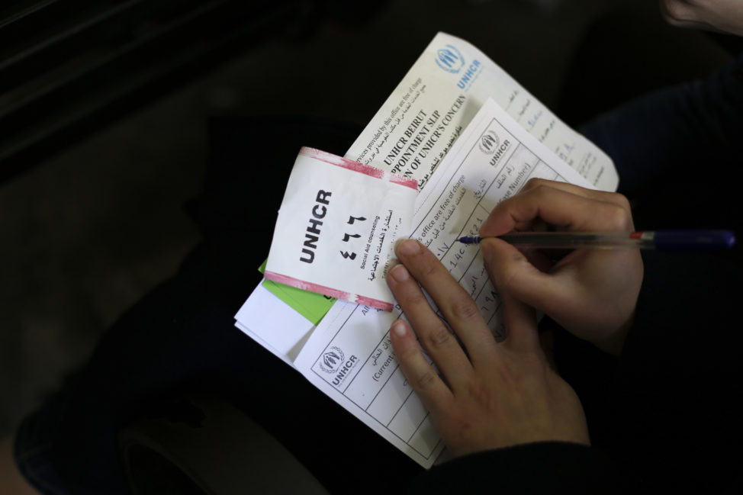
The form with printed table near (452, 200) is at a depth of 43.3cm.
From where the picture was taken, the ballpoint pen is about 37.6cm away.
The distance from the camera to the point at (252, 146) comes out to 46.6cm.
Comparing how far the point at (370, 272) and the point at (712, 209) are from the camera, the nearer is the point at (370, 272).
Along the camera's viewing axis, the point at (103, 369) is 45.4cm out.
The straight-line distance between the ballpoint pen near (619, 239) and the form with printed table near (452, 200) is 10.1cm.
